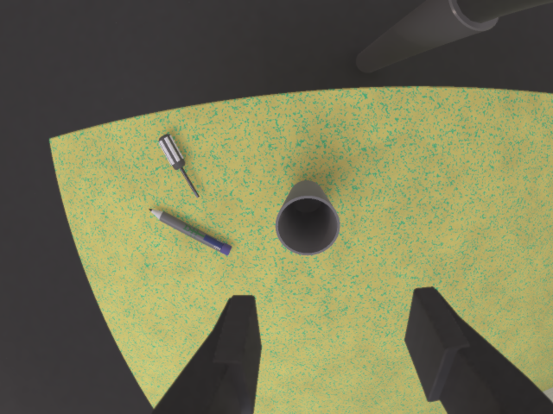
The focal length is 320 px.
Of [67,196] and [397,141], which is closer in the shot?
[397,141]

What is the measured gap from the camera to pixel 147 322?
1.867 feet

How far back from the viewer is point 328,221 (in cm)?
39.8

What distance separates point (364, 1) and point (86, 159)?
112.8 centimetres

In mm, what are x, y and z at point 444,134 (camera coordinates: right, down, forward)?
(243, -108, 415)

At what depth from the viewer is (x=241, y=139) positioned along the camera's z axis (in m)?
0.444

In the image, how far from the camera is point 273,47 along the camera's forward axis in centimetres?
113.5

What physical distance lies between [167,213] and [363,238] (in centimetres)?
30.6

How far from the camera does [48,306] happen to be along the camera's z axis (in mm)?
1689

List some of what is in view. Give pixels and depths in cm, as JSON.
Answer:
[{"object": "screwdriver", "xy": [174, 157], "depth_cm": 43.9}, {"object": "cup", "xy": [307, 220], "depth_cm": 44.4}, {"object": "marker", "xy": [192, 231], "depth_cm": 47.9}]

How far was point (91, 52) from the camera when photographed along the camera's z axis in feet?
3.868

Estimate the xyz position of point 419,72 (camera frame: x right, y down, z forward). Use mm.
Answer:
(560, -545, 1111)

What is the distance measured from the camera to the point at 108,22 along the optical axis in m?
1.133

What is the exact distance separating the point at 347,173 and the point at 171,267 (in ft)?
1.074

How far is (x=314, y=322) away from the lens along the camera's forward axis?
1.756ft

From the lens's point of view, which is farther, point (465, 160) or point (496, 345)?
point (496, 345)

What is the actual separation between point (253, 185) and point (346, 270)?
0.199 meters

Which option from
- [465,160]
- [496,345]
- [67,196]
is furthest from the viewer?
[496,345]
